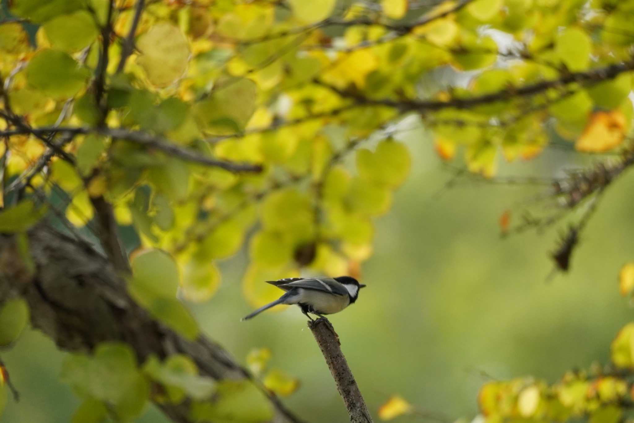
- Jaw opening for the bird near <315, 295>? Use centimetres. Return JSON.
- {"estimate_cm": 4.5}
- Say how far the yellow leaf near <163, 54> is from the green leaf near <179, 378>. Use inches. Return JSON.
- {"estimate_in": 11.0}
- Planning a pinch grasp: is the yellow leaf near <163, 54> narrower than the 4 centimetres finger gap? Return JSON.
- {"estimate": false}
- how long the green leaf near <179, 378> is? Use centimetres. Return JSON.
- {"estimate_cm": 5.5}
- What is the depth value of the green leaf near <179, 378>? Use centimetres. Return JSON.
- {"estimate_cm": 70.9}
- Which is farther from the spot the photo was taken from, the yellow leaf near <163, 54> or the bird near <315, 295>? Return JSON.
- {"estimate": "bird"}
